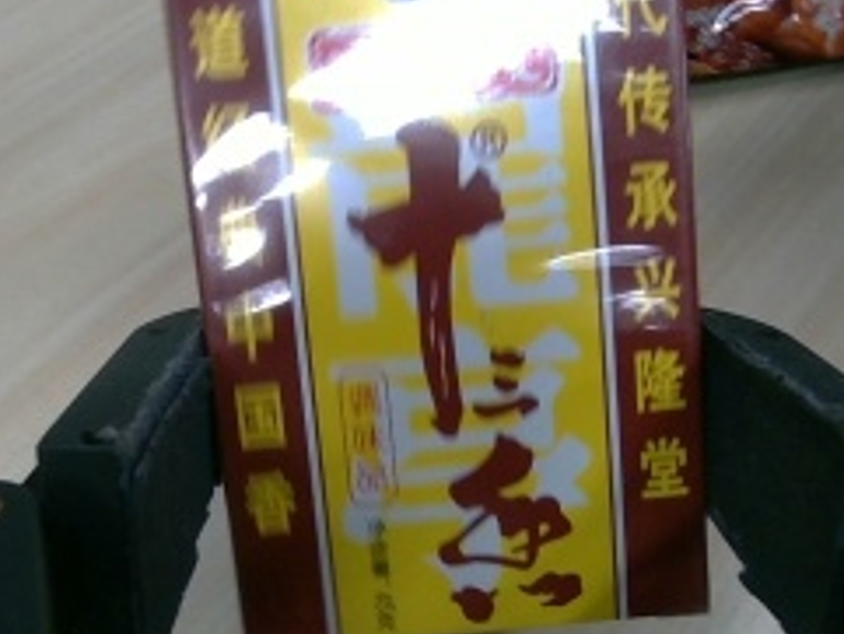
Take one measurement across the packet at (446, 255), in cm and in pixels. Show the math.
Physical size ≈ 5.7 cm
Endpoints: (202, 271), (692, 239)
Apparent size = √((692 − 202)² + (271 − 239)²) = 491 px
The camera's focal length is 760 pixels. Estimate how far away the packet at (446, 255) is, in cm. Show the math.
Depth = focal length × physical size ÷ apparent size = 760 × 5.7 ÷ 491 = 8.8 cm
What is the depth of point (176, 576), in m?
0.078
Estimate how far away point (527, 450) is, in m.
0.089
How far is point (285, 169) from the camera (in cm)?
8.7
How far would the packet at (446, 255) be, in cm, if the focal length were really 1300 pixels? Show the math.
Depth = focal length × physical size ÷ apparent size = 1300 × 5.7 ÷ 491 = 15.1 cm
